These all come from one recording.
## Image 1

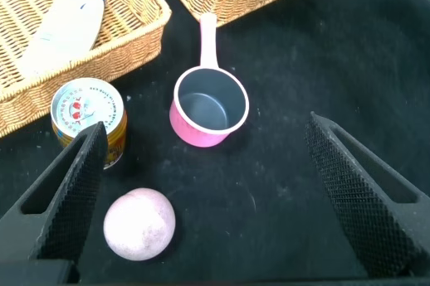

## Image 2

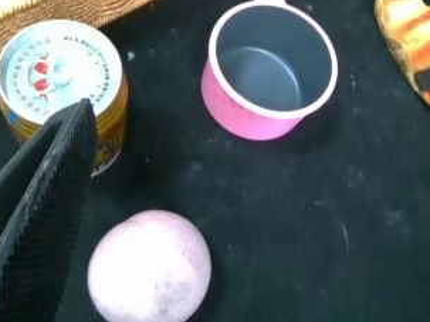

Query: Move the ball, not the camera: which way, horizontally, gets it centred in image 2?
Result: Right.
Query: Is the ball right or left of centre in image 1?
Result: Left.
